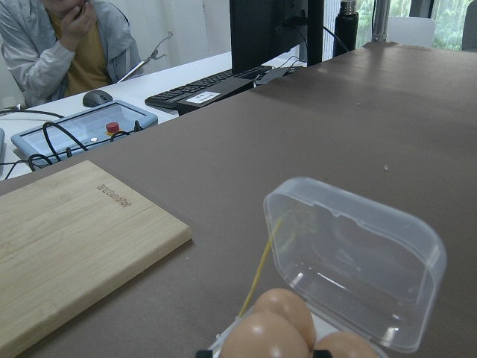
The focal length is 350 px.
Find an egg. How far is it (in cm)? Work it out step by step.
Location: (284, 302)
Endpoints: (262, 294), (314, 330)
Size in the image = sqrt((314 - 262)^2 + (330 - 294)^2) = 63 px
True size ≈ 4.0 cm
Distance from the camera = focal length * true size / size in the image = 350 * 4.0 / 63 = 22.2 cm
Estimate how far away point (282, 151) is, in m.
0.526
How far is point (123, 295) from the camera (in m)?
0.311
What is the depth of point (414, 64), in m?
0.863
